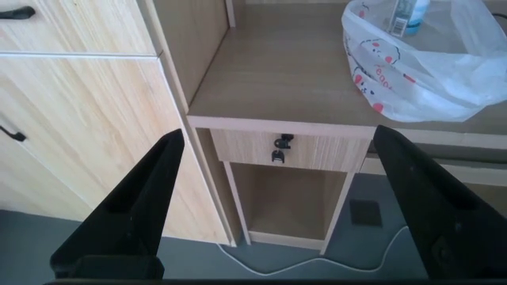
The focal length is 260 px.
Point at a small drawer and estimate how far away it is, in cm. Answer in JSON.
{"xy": [333, 153], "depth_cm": 49.4}
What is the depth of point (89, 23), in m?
0.35
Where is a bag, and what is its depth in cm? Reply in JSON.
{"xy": [430, 75], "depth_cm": 34.4}
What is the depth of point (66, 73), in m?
0.41
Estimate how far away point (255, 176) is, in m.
0.94
